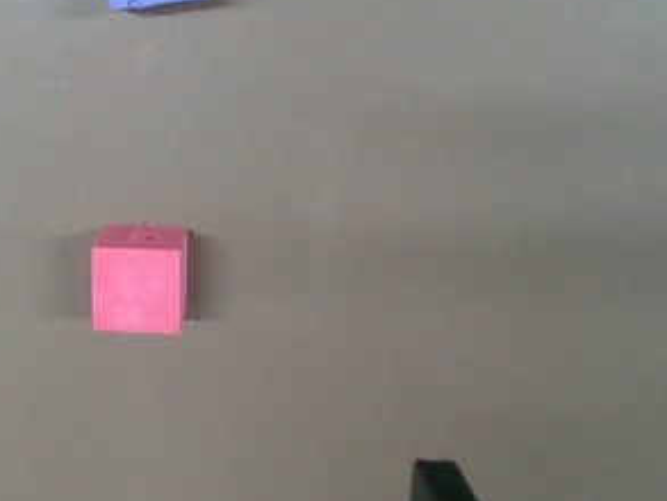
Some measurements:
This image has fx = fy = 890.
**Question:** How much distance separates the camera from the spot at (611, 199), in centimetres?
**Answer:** It's 65.8 cm away.

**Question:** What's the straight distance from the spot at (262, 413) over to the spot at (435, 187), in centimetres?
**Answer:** Around 21.3 cm.

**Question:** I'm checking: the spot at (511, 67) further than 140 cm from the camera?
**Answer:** no

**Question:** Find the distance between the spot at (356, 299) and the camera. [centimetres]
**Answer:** It's about 66.1 cm away.

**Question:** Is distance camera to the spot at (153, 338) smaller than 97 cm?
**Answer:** yes

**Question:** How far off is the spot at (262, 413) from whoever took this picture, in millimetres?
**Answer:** Estimated at 679 mm.

